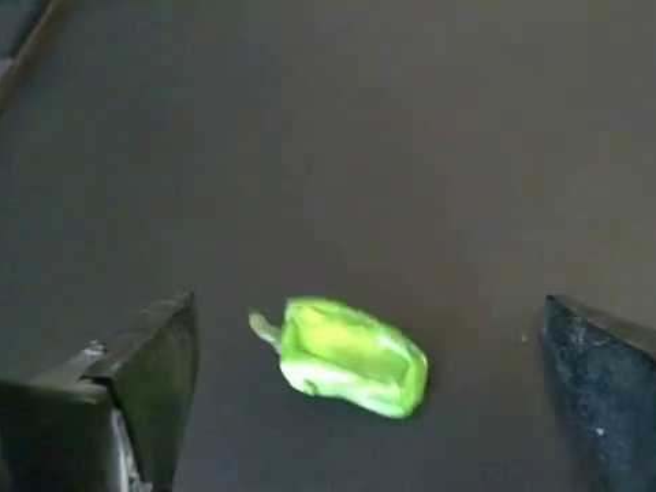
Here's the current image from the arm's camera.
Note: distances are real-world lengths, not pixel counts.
- Report the point-to-point distance between the point at 479,328 and the point at 182,397.
- 75 millimeters
- Quick check: how far is the point at 479,127 from the point at 503,97?
- 14 millimeters
- Estimate the true distance between the point at 227,323 and the point at 328,294.
- 36 millimeters
